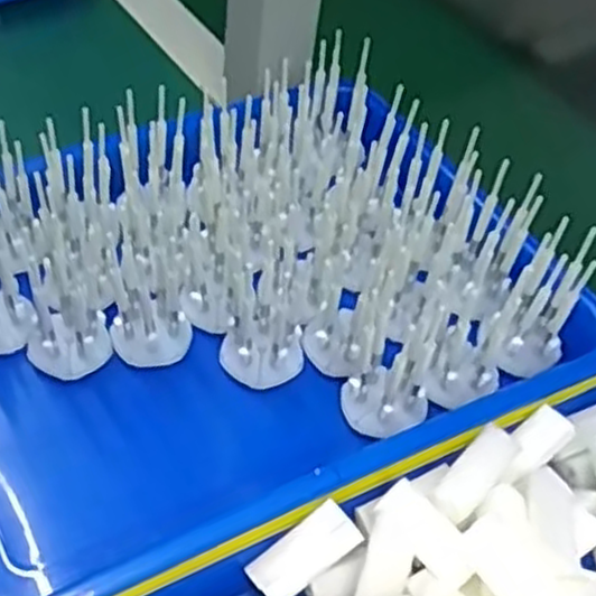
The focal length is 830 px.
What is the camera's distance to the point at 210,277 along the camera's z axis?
0.425 meters

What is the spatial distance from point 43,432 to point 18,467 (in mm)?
22

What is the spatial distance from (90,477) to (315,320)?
0.439ft

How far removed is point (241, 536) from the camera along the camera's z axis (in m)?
0.314

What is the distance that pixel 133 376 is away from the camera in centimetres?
39.3

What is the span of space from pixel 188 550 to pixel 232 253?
16.3 cm

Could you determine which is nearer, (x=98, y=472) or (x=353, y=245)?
(x=98, y=472)

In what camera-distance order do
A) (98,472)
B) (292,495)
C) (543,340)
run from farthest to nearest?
(543,340)
(98,472)
(292,495)

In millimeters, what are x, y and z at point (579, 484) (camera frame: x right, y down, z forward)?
(124, 84, 381)

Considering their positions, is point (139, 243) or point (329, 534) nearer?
point (329, 534)

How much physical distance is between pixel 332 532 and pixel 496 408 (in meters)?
0.094

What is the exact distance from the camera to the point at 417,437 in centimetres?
35.3

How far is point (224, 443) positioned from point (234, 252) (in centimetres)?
10.0

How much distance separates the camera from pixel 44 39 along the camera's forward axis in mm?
641

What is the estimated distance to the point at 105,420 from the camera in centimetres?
37.7

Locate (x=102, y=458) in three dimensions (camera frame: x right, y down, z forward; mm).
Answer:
(-88, 73, 364)

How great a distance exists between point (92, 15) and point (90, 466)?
1.364 ft

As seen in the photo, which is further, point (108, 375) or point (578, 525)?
point (108, 375)

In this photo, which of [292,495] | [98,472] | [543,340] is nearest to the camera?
[292,495]

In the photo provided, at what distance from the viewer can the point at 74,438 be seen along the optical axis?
1.216 feet

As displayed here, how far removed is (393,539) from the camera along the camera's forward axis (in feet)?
1.068

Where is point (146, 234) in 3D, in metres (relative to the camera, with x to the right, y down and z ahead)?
(-0.076, -0.031, 0.417)

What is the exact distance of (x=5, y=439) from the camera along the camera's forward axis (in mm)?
367
